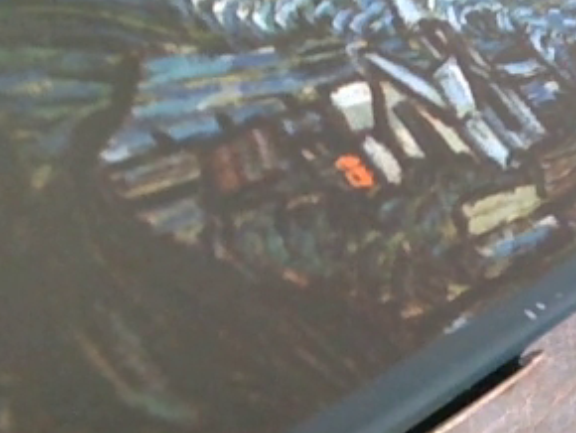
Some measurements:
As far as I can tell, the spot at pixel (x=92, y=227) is 5.8 centimetres from the camera.
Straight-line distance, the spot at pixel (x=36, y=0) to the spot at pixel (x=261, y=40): 1.8 centimetres.
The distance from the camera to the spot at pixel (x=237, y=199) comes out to 6.2 centimetres.
